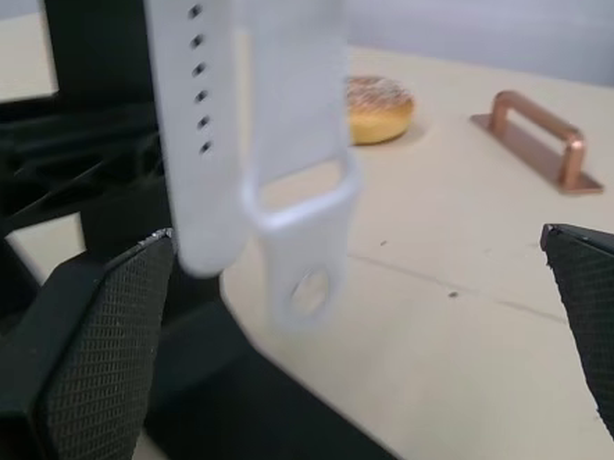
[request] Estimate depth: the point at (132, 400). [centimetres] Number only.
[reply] 8.0
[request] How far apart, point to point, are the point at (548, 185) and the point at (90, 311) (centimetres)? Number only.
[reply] 34.9
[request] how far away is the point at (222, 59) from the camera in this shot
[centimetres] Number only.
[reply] 11.1
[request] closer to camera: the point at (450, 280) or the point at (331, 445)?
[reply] point at (331, 445)
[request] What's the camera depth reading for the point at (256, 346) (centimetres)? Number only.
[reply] 22.0
